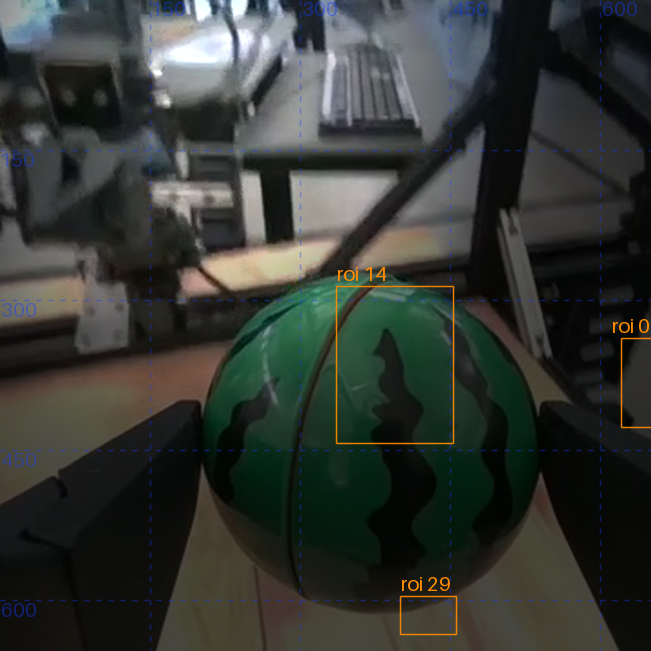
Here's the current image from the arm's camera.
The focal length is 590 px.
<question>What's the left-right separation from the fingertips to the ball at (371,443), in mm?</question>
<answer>From here, 3 mm left.</answer>
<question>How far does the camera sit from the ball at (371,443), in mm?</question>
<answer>Close to 85 mm.</answer>
